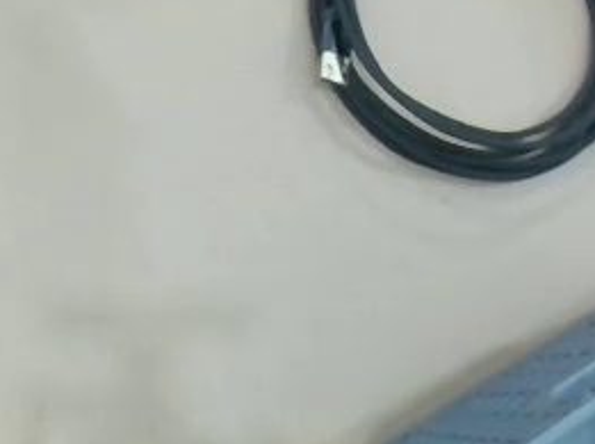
In camera coordinates, point 402,130 has a depth of 14.1 inches.
The z-distance from the camera to point 28,99 is 13.1 inches.
Measured point to point, point 199,222 and point 543,342 are 6.5 inches apart.
The depth at point 543,342 is 14.6 inches.
A string stretched from point 21,226 to point 140,124 would measure 2.6 inches.
In the real scene, point 402,130 and point 28,99 are separated by 6.3 inches, point to point.
The camera is separated from point 21,226 by 12.7 inches.
The depth at point 140,124 is 13.5 inches.
